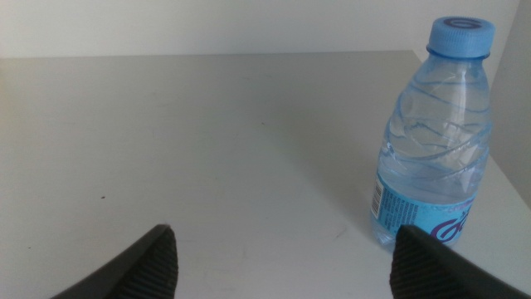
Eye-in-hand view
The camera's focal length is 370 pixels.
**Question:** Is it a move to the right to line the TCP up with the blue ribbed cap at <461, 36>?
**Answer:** yes

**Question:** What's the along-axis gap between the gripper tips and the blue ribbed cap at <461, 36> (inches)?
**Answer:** about 4.0 inches

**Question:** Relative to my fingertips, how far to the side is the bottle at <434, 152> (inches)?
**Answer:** 3.6 inches right

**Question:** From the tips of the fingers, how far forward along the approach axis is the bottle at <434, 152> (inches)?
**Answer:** about 4.2 inches

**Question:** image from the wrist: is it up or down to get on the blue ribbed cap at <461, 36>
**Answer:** up

